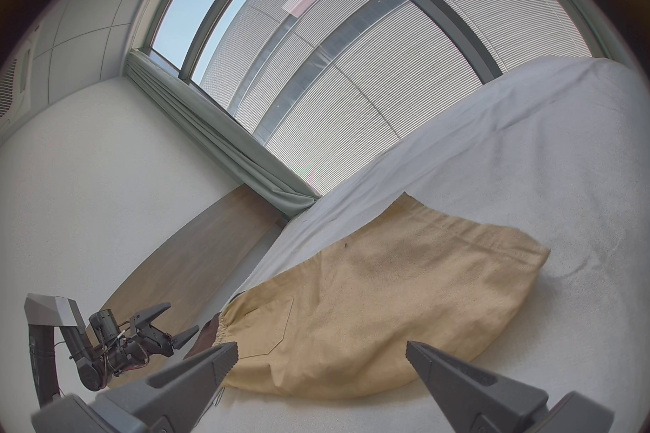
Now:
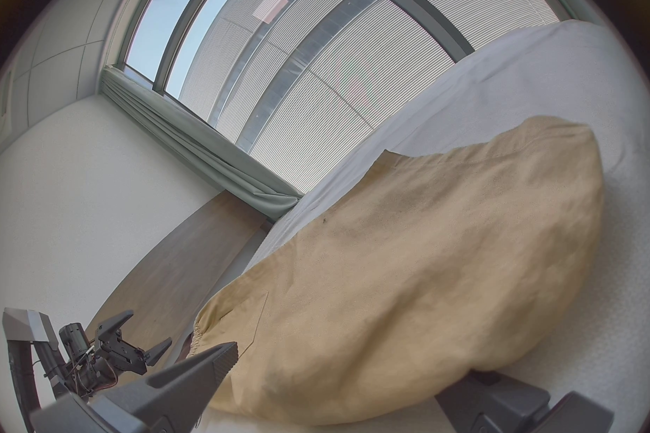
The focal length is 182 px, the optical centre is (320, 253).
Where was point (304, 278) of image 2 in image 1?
[330, 297]
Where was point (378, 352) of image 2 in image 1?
[380, 359]
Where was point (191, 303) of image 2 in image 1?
[206, 291]
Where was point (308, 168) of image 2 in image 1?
[327, 171]
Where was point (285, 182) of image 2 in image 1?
[302, 181]
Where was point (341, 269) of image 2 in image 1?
[360, 299]
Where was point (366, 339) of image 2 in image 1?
[375, 352]
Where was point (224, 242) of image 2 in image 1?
[240, 234]
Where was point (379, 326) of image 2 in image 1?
[382, 346]
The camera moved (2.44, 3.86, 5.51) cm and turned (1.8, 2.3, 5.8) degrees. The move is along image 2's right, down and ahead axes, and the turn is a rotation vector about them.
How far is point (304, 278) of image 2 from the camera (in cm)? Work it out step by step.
Same point in image 1: (330, 297)
Lens distortion: small
Without the rotation = (330, 297) rotated by (-1.8, -2.3, -5.8) degrees = (327, 302)
Parallax in y = 302 - 278 = 24 px
Pixels from centre = 302 - 253 = 49 px
Depth = (focal length * move down - pixels from centre * move ahead) / parallax = (182 * 3.86 - 49 * 5.51) / 24 = (702.52 - 269.99) / 24 = 432.53 / 24 = 18.0 cm
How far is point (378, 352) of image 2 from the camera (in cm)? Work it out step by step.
Same point in image 1: (380, 359)
Lens distortion: too large to triangulate
Depth by eye ~ 5.8 cm
